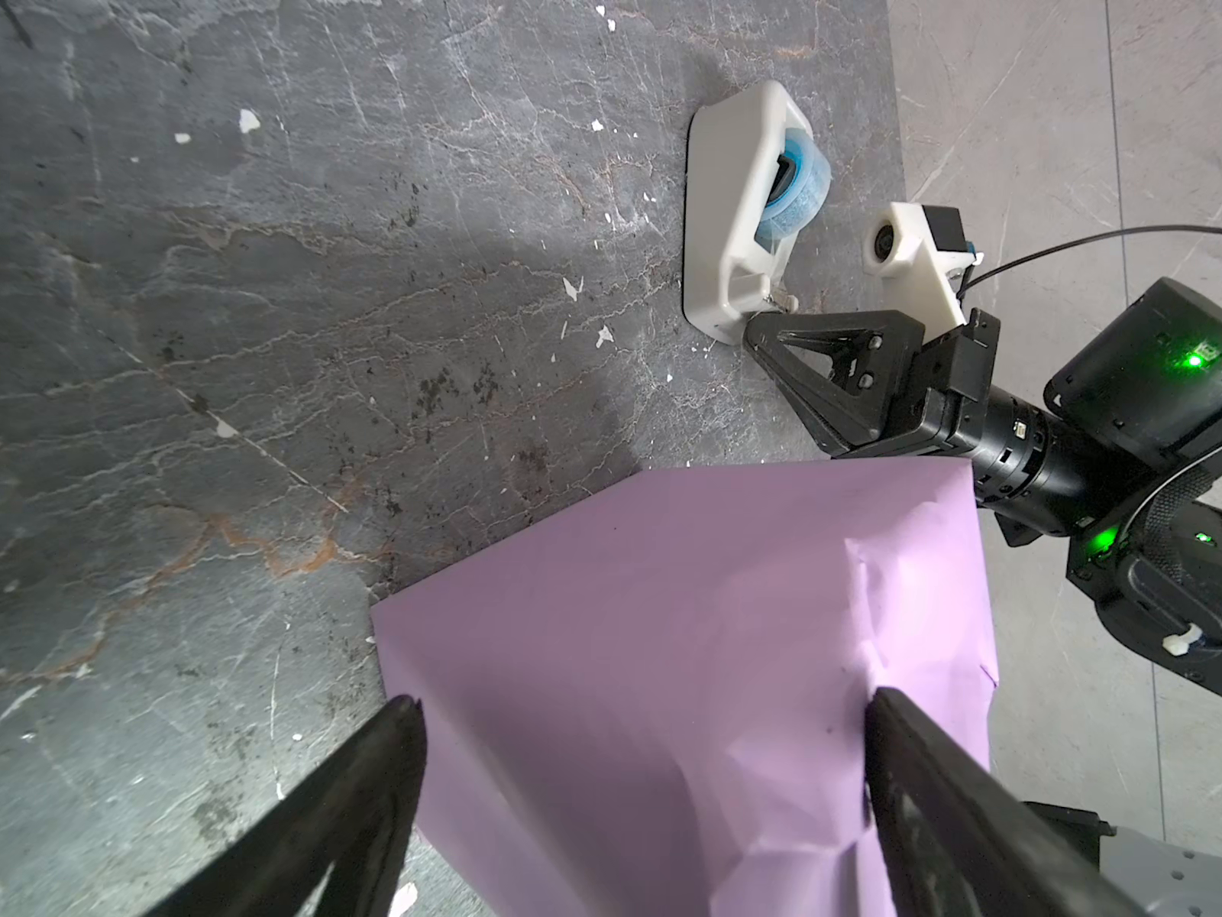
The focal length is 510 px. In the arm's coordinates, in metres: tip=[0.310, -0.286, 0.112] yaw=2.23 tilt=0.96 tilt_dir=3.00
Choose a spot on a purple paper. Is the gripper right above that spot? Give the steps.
Purple paper: at (642, 663)
Where the gripper would land: (639, 730)
Gap right in the picture: about -0.006 m
Gap up in the picture: about 0.013 m
Picture right, in the arm's axes = (cos(yaw), sin(yaw)) = (cos(2.23), sin(2.23)) = (-0.612, 0.790)
Picture up, in the arm's axes = (-sin(yaw), cos(yaw)) = (-0.790, -0.612)
Move = gap right * picture right + gap up * picture up = -0.006 * (-0.612, 0.790) + 0.013 * (-0.790, -0.612) = (-0.007, -0.013) m
Goal = tip + move = (0.310, -0.286) + (-0.007, -0.013) = (0.303, -0.299) m
Length of the move = sqrt((-0.007)^2 + (-0.013)^2) = 0.015 m
Lined up (within 0.02 m)? 0.015 < 0.02, so yes
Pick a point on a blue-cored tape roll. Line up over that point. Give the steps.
Blue-cored tape roll: at (800, 189)
Where the gripper would land: (639, 730)
Gap right in the picture: about 0.155 m
Gap up in the picture: about 0.186 m
Picture right, in the arm's axes = (cos(yaw), sin(yaw)) = (cos(2.23), sin(2.23)) = (-0.612, 0.790)
Picture up, in the arm's axes = (-sin(yaw), cos(yaw)) = (-0.790, -0.612)
Move = gap right * picture right + gap up * picture up = 0.155 * (-0.612, 0.790) + 0.186 * (-0.790, -0.612) = (-0.242, 0.009) m
Goal = tip + move = (0.310, -0.286) + (-0.242, 0.009) = (0.068, -0.277) m
Length of the move = sqrt((-0.242)^2 + 0.009^2) = 0.242 m
Lined up already (within 0.02 m)? 0.242 >= 0.02, so no
